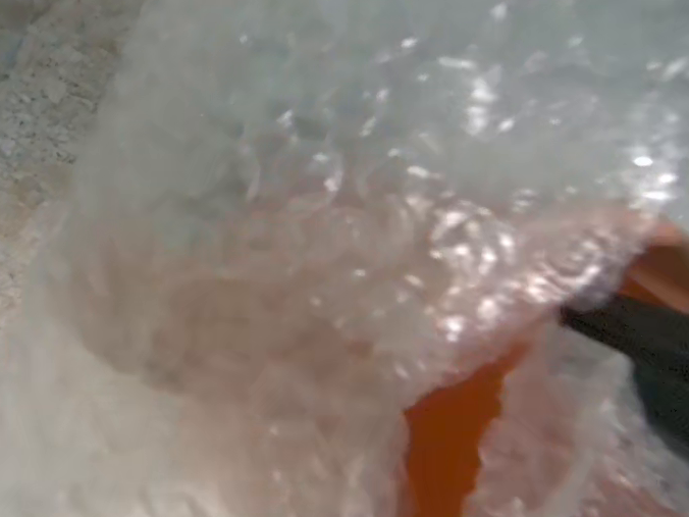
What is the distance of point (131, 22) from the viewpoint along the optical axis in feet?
0.524

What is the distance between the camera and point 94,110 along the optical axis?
0.524ft

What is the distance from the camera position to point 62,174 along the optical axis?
0.159 m

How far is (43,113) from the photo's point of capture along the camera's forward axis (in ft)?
0.502

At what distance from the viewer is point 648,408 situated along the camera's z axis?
0.128 metres

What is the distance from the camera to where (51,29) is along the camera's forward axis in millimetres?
150
